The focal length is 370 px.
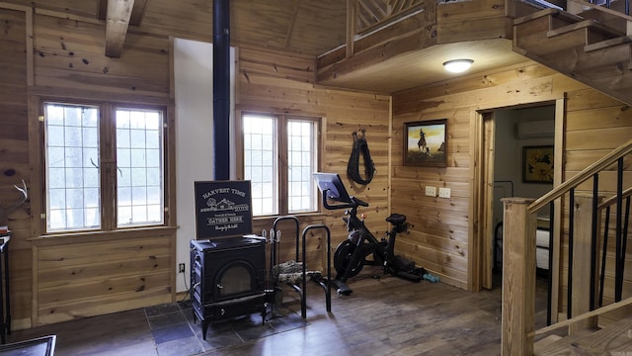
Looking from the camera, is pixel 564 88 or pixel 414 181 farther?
pixel 414 181

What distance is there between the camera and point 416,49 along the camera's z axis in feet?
10.7

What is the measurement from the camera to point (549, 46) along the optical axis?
2.71 m

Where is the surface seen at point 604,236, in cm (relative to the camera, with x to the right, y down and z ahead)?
(225, 46, 286)

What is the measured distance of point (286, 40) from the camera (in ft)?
14.9

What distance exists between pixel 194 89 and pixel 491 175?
3.53m

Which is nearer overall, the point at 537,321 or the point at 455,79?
the point at 537,321

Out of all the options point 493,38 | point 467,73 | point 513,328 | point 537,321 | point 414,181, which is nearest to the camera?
point 513,328

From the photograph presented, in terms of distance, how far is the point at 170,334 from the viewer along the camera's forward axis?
3.23m

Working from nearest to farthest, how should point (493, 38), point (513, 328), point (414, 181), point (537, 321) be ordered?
point (513, 328)
point (493, 38)
point (537, 321)
point (414, 181)

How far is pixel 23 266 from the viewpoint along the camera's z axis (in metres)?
3.38

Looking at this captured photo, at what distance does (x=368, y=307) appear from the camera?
383 cm

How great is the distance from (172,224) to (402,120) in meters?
3.34

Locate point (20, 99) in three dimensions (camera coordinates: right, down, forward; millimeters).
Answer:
(-2698, -716, 3346)

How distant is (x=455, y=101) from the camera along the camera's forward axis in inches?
176

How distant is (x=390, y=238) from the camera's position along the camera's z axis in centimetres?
479

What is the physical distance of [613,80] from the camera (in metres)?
2.41

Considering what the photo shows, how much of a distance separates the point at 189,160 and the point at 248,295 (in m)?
1.63

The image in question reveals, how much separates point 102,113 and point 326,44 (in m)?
2.78

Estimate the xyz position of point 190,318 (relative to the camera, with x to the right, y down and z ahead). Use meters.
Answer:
(-1.22, 1.36, 3.55)

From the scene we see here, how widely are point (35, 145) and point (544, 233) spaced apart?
567 centimetres

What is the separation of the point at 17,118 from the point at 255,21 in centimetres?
257
